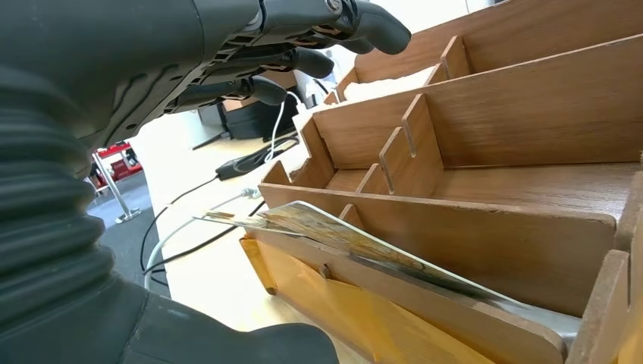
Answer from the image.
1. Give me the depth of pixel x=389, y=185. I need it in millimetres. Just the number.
143
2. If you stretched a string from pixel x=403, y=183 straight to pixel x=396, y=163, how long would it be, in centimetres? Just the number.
1.0
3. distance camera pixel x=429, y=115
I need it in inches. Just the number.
6.2
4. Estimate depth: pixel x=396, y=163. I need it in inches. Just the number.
5.7
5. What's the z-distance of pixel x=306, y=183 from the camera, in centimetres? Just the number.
21.8
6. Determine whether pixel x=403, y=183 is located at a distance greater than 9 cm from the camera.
yes
